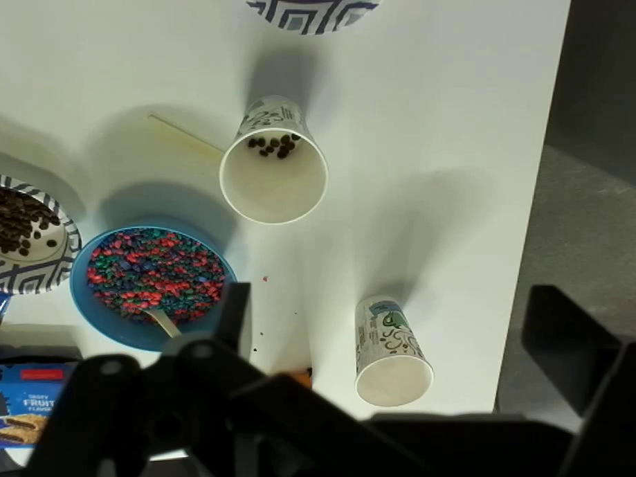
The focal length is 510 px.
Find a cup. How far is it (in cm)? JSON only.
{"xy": [393, 367], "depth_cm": 55.5}
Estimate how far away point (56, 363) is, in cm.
64.5
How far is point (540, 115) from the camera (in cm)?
49.6
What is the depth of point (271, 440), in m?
0.09
